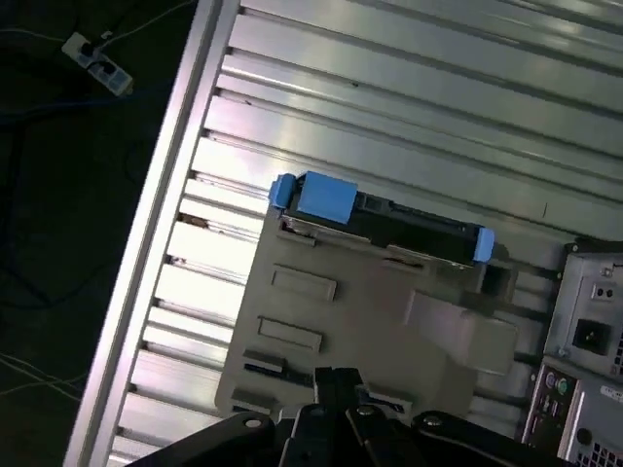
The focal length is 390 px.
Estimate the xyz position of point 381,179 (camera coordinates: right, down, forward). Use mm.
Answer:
(65, -53, 352)

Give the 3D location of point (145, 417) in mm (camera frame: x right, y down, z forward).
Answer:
(-146, 161, 342)

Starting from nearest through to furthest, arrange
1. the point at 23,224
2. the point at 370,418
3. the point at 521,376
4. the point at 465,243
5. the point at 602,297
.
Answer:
the point at 370,418 < the point at 465,243 < the point at 602,297 < the point at 521,376 < the point at 23,224

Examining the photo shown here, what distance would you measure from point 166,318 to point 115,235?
37.38 inches

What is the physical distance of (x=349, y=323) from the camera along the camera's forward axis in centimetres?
33.6

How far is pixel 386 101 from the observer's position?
0.355m

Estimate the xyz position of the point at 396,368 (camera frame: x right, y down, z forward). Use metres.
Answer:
(0.076, 0.114, 0.336)

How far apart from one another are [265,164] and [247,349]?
0.538 ft

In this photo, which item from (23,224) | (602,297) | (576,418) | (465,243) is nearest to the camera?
(465,243)

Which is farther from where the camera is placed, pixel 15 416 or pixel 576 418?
pixel 15 416

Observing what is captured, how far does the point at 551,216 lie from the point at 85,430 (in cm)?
46.2

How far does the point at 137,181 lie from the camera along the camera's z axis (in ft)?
3.850

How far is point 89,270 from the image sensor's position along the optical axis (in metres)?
1.171

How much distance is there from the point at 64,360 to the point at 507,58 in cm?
135.3

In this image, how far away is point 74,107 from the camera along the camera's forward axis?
1164 millimetres

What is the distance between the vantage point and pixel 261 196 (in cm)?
35.2

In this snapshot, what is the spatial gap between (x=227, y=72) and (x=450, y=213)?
0.794ft

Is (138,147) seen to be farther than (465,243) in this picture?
Yes

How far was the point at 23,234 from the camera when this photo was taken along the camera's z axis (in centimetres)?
116.3

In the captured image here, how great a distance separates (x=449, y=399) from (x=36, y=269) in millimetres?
1266

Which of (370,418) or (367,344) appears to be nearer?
(370,418)

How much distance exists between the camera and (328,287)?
0.329 meters

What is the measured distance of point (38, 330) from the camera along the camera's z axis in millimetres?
1169
